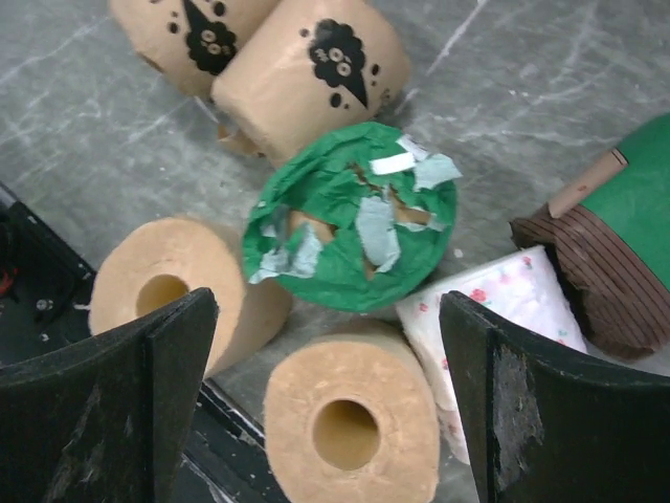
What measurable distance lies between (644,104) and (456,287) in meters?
0.24

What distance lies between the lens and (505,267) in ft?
0.79

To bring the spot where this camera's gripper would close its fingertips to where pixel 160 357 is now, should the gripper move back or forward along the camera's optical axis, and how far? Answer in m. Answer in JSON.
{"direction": "back", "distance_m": 0.047}

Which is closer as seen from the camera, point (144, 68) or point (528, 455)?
point (528, 455)

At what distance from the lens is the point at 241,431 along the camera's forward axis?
0.36m

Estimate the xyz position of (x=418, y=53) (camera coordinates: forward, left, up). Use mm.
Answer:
(364, -67, 173)

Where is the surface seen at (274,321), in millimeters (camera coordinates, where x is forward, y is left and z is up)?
(322, 53, -57)

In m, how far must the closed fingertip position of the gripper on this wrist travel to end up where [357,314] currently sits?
0.21

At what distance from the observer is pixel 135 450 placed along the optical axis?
91 millimetres

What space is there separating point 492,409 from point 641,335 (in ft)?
0.66

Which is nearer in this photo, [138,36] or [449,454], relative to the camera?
[138,36]

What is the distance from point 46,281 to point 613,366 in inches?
18.25

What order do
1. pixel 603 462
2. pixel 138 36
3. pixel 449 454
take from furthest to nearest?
pixel 449 454, pixel 138 36, pixel 603 462

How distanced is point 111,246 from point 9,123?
182 mm

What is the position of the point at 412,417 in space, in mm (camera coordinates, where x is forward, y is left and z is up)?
(237, -40, -98)

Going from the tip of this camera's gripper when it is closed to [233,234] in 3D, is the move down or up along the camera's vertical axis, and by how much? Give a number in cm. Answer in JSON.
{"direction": "up", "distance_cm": 2.7}

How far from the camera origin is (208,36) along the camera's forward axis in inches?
12.19

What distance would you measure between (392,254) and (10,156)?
42.9 centimetres

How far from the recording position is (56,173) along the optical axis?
1.351 ft

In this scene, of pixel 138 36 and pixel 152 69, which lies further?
pixel 152 69

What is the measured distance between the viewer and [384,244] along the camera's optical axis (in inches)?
9.10

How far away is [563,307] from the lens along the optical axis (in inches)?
9.87

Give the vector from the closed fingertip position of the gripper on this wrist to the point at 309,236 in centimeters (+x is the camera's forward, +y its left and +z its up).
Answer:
(8.9, 1.6, 2.4)

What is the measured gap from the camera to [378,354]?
243mm

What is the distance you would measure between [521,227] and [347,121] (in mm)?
142

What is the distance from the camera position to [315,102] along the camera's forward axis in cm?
27.5

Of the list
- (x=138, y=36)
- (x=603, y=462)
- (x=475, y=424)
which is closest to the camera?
(x=603, y=462)
